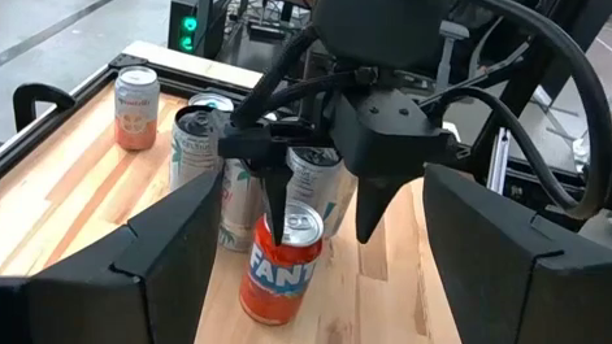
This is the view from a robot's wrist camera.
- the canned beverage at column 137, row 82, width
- 6.0 centimeters
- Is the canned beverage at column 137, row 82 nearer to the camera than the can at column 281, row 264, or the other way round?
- the can
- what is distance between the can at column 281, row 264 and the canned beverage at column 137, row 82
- 36.8 centimeters
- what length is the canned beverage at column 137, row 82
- 12.8 centimeters
